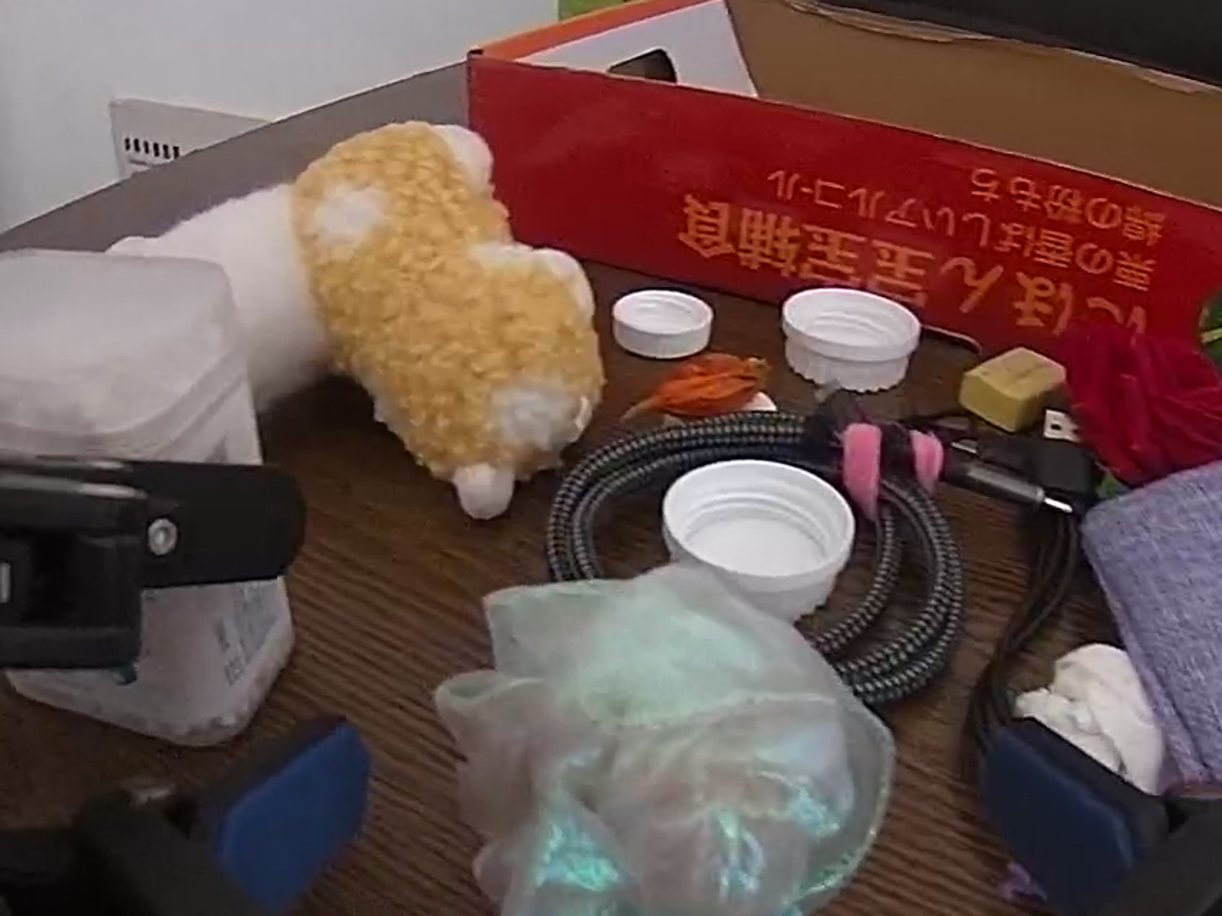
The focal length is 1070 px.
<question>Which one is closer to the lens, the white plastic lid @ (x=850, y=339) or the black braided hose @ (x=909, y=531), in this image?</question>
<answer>black braided hose</answer>
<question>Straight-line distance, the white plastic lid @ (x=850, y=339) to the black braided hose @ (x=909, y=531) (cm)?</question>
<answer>8.8</answer>
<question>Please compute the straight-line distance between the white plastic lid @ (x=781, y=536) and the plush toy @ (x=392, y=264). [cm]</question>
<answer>11.2</answer>
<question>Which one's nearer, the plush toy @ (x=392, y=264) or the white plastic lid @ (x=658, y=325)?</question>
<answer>plush toy</answer>
